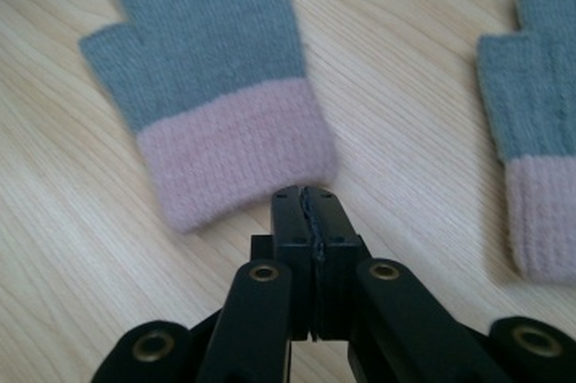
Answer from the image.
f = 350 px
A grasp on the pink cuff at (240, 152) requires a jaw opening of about 5.6 centimetres.
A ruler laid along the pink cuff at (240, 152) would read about 8.6 centimetres.
